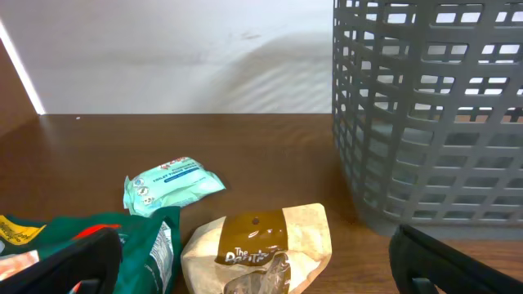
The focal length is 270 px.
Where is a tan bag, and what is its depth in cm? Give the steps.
Position in the image: (257, 252)
Opposite edges: (182, 265), (330, 245)
Span in pixels = √((330 − 182)² + (265 − 245)²) = 149 px
Physical span ≈ 13.5 cm
Distance = focal length × physical span / span in pixels = 270 × 13.5 / 149 = 24.5 cm
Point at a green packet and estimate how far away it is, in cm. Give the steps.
Position in the image: (173, 184)
Opposite edges: (123, 203), (209, 171)
Span in pixels = √((209 − 123)² + (203 − 171)²) = 92 px
Physical span ≈ 11.2 cm
Distance = focal length × physical span / span in pixels = 270 × 11.2 / 92 = 32.9 cm
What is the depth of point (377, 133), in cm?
24.6
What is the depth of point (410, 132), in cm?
22.8
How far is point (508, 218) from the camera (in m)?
0.264
